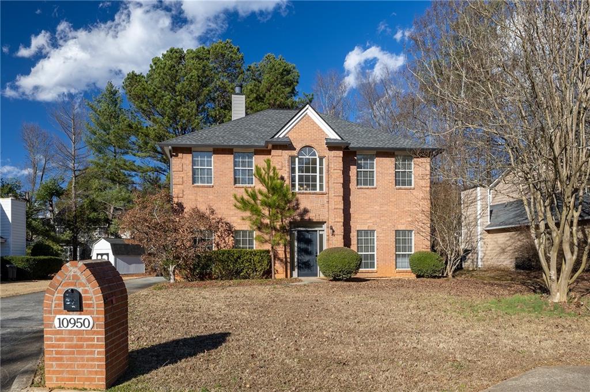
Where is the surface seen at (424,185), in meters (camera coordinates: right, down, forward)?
(5.84, -0.49, 20.14)

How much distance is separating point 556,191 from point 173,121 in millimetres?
25293

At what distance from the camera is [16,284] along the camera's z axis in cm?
2058

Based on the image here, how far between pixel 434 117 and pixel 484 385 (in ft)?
74.5

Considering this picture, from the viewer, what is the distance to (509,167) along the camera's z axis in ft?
35.2

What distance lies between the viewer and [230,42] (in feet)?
110

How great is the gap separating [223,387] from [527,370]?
4.19m

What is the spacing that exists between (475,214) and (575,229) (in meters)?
11.0

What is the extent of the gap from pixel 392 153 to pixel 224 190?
760 cm

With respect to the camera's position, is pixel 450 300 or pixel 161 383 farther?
pixel 450 300

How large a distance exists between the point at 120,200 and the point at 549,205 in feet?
94.5

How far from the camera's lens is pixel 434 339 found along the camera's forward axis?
309 inches

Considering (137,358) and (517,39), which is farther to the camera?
(517,39)

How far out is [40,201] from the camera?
32.8 m

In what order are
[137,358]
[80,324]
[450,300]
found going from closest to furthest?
[80,324] < [137,358] < [450,300]

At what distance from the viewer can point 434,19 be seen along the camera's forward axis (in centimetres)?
2636

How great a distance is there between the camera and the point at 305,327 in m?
8.76

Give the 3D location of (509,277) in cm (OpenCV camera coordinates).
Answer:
(914, 347, 1905)

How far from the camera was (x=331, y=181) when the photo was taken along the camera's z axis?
1905cm

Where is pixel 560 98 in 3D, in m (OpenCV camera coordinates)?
(6.10, -2.24, 10.27)

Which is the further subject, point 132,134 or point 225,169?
point 132,134

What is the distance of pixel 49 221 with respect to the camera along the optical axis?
32.8m

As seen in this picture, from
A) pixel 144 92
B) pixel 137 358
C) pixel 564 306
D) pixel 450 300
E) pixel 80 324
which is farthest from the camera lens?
pixel 144 92
